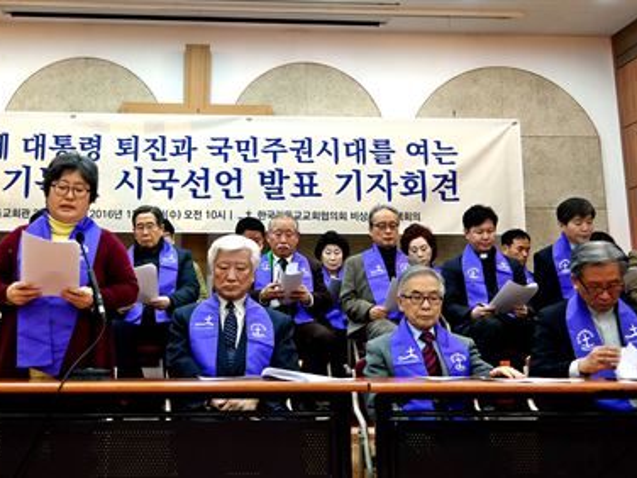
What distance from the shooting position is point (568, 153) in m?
5.58

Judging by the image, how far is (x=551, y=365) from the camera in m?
2.34

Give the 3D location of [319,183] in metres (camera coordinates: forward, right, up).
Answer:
(4.86, 0.00, 0.39)

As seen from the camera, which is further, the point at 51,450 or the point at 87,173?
the point at 87,173

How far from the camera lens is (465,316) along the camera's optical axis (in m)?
3.56

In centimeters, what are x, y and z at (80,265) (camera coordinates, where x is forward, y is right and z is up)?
(200, -72, -8)

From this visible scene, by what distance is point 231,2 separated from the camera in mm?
4998

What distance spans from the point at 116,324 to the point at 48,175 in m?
1.36

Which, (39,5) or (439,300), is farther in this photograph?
(39,5)

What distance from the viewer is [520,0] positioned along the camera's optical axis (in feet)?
17.0

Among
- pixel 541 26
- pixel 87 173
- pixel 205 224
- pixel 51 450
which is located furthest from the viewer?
pixel 541 26

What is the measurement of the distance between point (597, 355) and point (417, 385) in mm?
744

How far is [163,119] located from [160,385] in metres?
3.54

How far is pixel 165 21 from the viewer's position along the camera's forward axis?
5.18 m

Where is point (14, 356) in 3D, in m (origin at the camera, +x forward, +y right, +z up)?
(1.96, -0.91, -0.36)

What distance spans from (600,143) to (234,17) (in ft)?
10.0

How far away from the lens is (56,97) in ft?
16.4

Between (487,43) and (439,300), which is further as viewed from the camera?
(487,43)

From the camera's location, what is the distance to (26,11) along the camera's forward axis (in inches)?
194

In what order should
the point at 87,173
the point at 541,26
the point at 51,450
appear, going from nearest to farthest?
the point at 51,450 → the point at 87,173 → the point at 541,26

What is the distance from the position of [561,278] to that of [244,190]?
2123 millimetres

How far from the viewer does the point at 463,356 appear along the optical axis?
237cm

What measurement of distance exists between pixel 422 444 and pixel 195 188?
3336 millimetres
